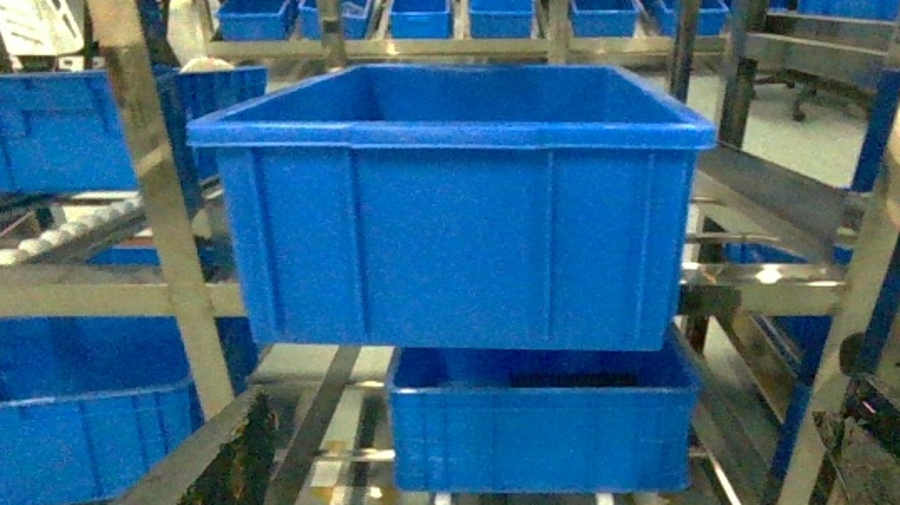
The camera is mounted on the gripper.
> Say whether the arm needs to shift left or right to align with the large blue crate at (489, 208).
left
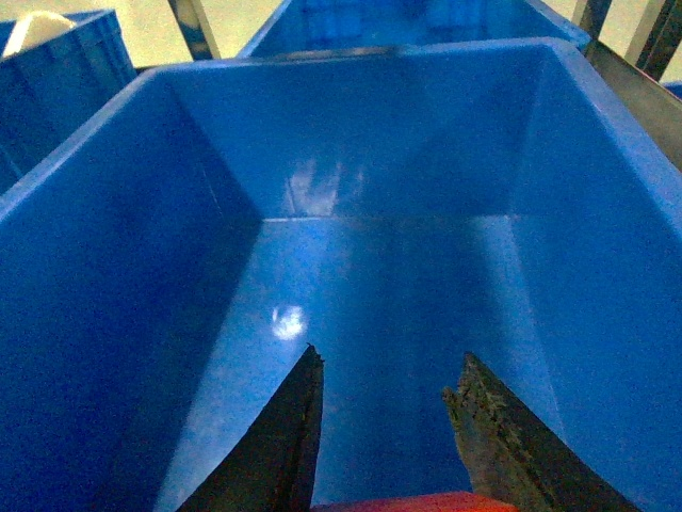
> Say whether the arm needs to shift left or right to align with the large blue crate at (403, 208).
right
